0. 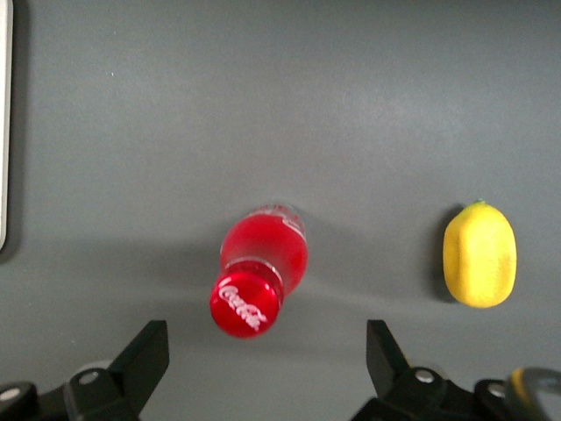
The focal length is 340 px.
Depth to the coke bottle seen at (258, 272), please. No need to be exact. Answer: The coke bottle seen at (258, 272) has a depth from the camera of 126 millimeters.
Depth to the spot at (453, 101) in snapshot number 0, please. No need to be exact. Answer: The image puts the spot at (453, 101) in snapshot number 0 at a depth of 291 millimeters.
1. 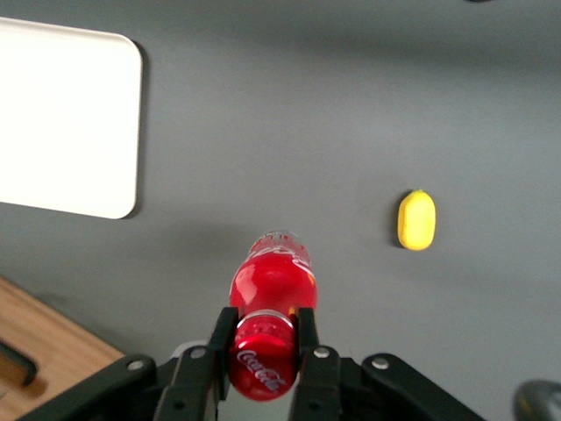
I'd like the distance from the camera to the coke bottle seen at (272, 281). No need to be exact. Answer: The image puts the coke bottle seen at (272, 281) at a depth of 166 millimeters.
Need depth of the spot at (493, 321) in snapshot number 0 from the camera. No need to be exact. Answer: The spot at (493, 321) in snapshot number 0 has a depth from the camera of 306 millimeters.
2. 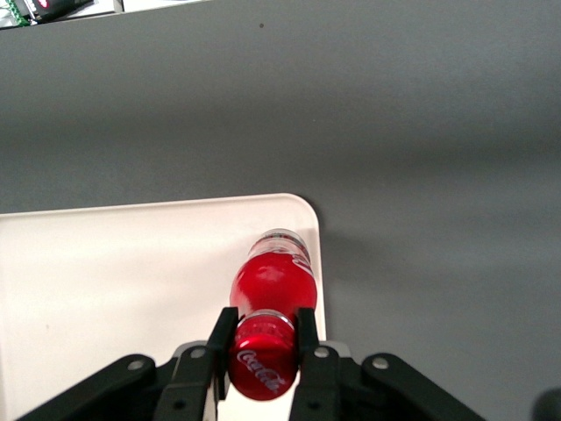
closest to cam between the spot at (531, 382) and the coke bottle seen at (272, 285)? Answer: Comparing the spot at (531, 382) and the coke bottle seen at (272, 285), the smaller distance from the camera belongs to the coke bottle seen at (272, 285).
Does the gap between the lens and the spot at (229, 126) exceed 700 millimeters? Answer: No.
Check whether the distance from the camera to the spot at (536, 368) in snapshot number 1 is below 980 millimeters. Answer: Yes.
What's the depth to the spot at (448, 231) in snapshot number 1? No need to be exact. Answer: The spot at (448, 231) in snapshot number 1 sits 508 millimeters from the camera.
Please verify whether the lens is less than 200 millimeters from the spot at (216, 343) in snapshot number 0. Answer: No.
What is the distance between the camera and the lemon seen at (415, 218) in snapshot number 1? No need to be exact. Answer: The lemon seen at (415, 218) in snapshot number 1 has a depth from the camera of 459 millimeters.
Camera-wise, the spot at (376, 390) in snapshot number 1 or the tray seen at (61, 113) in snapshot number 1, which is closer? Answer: Out of the spot at (376, 390) in snapshot number 1 and the tray seen at (61, 113) in snapshot number 1, closest to the camera is the spot at (376, 390) in snapshot number 1.
